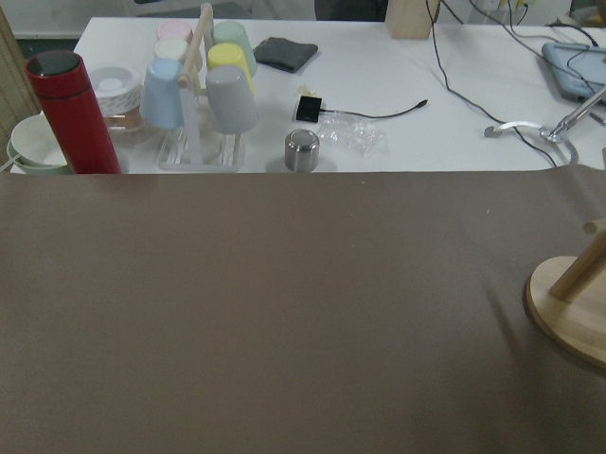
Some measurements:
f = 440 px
how much farther the spot at (401, 174) is than the spot at (69, 210): 78 millimetres
how much farther the spot at (582, 316) is than the spot at (235, 433): 89 millimetres
measured distance the spot at (401, 174) to the spot at (394, 375): 284 millimetres
